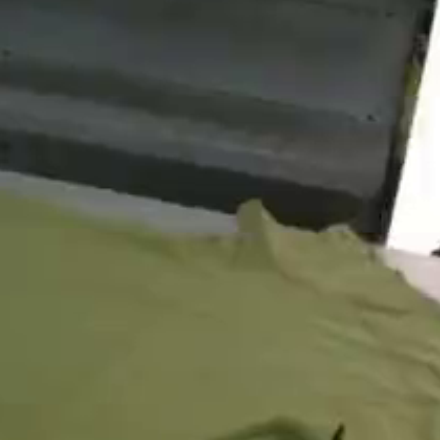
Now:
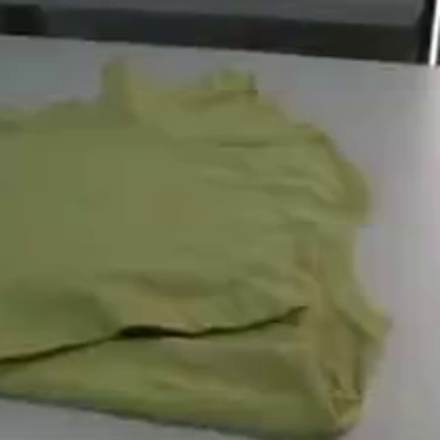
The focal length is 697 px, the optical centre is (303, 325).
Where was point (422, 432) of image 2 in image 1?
out of view
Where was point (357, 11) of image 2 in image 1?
[320, 176]
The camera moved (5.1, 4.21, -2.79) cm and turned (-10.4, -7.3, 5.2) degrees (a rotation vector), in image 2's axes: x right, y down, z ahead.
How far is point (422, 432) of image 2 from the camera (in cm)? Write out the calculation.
In image 1: out of view, so can't triangulate
Estimated depth ≈ 29.1 cm
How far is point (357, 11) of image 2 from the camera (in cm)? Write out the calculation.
In image 1: (320, 176)
Lens distortion: small
Without the rotation = (320, 176) rotated by (10.4, 7.3, -5.2) degrees = (393, 29)
Shift in x = 393 - 357 = 36 px
Pixels from centre = 393 - 303 = 90 px
Depth = (focal length * move right - pixels from centre * move ahead) / shift = (697 * 5.1 - 90 * (-2.79)) / 36 = (3554.7 - (-251.1)) / 36 = 3805.8 / 36 = 105.7 cm
